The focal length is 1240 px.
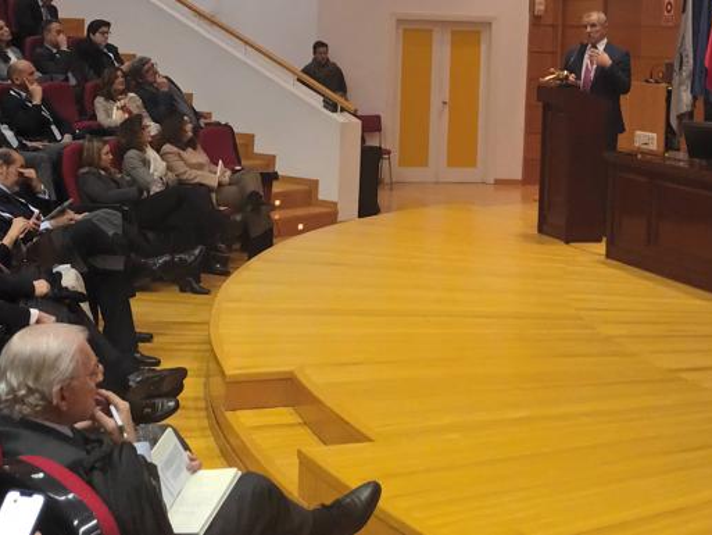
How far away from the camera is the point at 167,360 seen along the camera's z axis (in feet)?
17.6

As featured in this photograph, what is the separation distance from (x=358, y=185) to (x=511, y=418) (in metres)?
5.79

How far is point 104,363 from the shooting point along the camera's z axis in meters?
4.28

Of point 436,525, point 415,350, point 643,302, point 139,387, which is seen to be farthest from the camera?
point 643,302

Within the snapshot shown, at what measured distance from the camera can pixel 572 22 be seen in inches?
446

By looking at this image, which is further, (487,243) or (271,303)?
(487,243)

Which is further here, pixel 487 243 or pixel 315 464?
pixel 487 243

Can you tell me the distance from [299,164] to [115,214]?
4.10 meters

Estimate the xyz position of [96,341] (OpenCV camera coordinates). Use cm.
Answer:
(-89, 25, 431)

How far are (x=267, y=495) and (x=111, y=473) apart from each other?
437 millimetres

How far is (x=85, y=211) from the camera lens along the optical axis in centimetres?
577

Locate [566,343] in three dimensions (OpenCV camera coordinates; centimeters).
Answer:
(80, 29, 467)

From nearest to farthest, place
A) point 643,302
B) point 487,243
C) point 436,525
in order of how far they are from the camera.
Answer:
1. point 436,525
2. point 643,302
3. point 487,243

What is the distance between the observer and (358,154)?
9.41m

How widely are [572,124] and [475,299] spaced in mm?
1636

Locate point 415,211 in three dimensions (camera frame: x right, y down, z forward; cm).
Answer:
(39, -37, 821)

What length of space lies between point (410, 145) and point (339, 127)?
9.13 feet

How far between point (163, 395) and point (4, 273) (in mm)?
931

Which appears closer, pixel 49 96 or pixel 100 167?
pixel 100 167

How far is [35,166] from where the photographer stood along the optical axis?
6.17 metres

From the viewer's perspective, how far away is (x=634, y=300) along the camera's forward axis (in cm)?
546

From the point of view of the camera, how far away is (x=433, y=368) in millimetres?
4303

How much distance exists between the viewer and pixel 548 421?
12.3 feet
